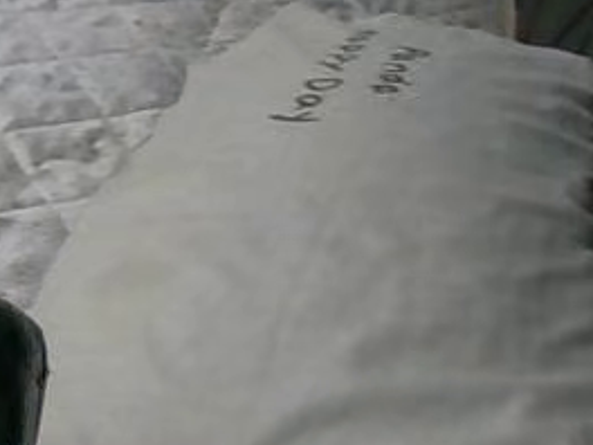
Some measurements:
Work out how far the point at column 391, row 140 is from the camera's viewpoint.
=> 533 mm
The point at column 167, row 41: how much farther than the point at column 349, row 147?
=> 435 mm
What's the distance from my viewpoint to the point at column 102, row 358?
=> 425 mm
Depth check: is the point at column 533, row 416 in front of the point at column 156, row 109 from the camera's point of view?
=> yep
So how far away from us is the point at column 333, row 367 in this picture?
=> 394 mm
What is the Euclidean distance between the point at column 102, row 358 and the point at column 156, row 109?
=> 467 mm
